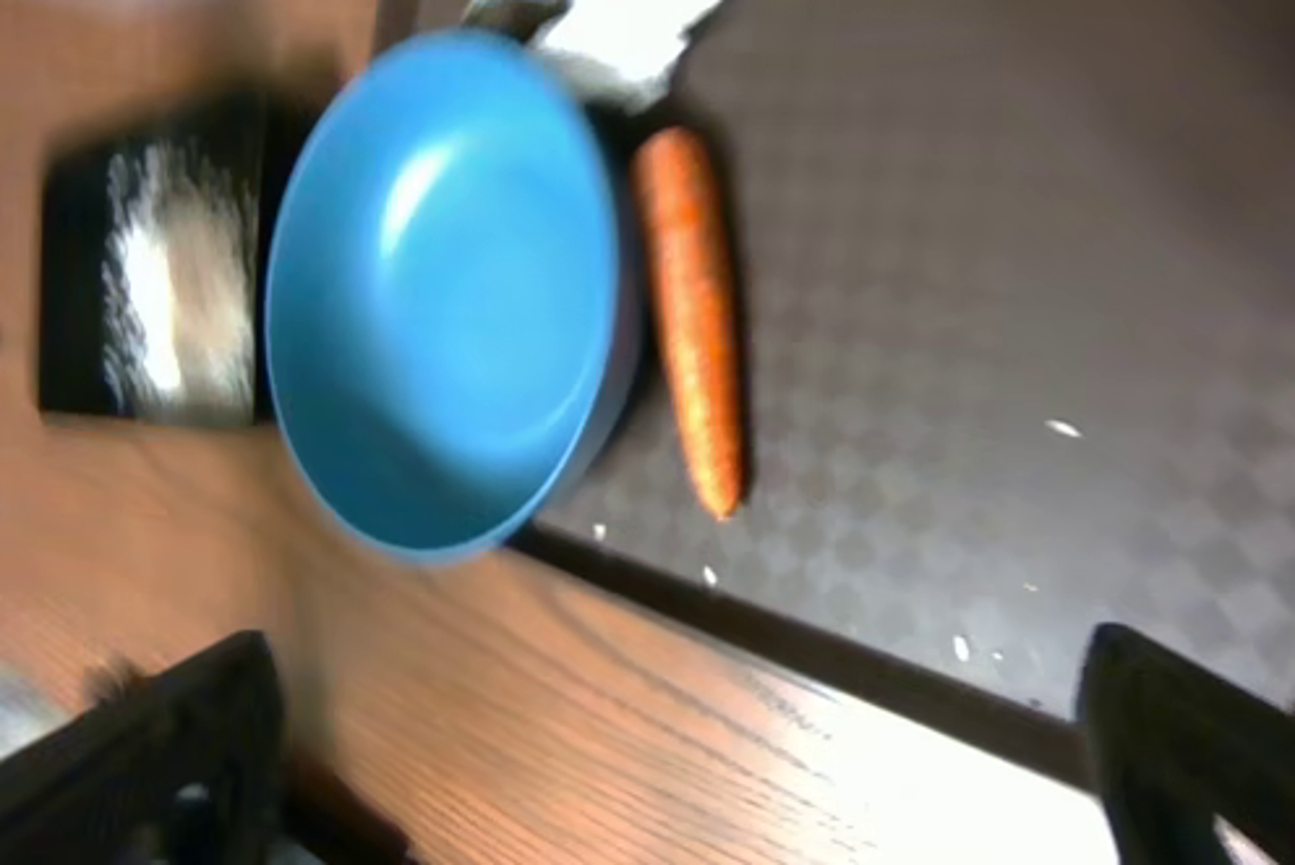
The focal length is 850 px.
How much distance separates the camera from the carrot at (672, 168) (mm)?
294 mm
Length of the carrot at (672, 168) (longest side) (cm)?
13.7 cm
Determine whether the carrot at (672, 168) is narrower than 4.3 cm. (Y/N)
Y
